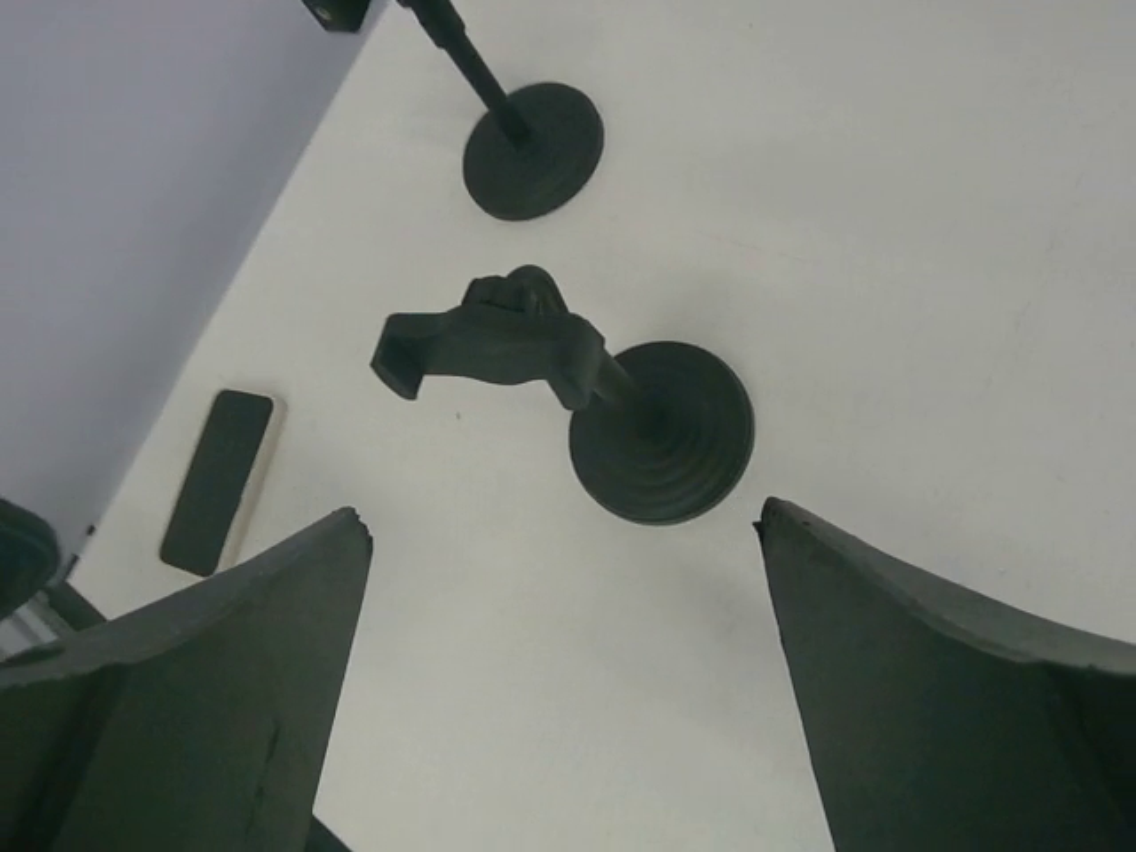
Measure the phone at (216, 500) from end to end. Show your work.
Actual size ~ 14.4 cm
Edges: (191, 573), (253, 395)
Size in pixels = sqrt((253 - 191)**2 + (573 - 395)**2) = 188 px
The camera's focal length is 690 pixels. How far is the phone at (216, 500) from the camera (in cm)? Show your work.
Depth = focal length * actual size / size in pixels = 690 * 14.4 / 188 = 52.9 cm
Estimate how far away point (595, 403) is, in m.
0.428
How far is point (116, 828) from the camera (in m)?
0.069
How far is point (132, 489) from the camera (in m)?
0.594
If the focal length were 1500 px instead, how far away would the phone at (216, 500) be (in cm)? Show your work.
Depth = focal length * actual size / size in pixels = 1500 * 14.4 / 188 = 114.9 cm
